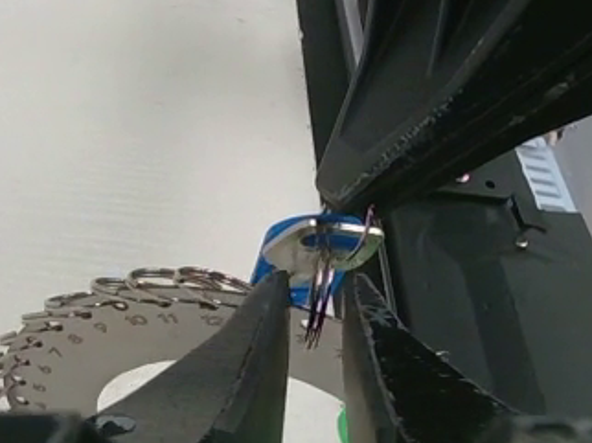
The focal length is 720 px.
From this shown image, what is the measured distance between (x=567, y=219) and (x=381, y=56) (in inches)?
12.89

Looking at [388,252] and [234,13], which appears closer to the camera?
[388,252]

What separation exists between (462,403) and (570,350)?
0.32 m

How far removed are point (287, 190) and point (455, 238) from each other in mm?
96

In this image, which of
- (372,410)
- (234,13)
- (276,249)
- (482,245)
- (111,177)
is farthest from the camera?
(234,13)

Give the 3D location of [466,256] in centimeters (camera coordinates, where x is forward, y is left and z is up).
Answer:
(39.0, -9.3, -1.9)

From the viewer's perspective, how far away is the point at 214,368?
9.5 centimetres

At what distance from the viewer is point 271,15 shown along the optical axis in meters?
0.49

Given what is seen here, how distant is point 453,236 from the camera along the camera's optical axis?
0.40 metres

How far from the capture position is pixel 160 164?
38.0 cm

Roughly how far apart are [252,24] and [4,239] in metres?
0.23

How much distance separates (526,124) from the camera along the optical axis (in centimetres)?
11.7

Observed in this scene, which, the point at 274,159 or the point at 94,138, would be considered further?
the point at 274,159

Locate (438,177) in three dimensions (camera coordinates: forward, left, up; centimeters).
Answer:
(13.1, -2.6, 0.8)

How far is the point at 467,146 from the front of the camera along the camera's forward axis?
122 millimetres

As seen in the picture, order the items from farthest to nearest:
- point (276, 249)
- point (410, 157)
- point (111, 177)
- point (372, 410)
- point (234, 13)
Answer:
point (234, 13) → point (111, 177) → point (276, 249) → point (410, 157) → point (372, 410)

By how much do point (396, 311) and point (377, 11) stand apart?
24.8 cm

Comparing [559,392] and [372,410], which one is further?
[559,392]

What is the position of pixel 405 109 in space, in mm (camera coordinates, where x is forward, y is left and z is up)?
(126, -19, 20)

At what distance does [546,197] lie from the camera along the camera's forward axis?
43.9cm

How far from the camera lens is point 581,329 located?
378 mm

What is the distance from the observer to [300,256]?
0.15 meters
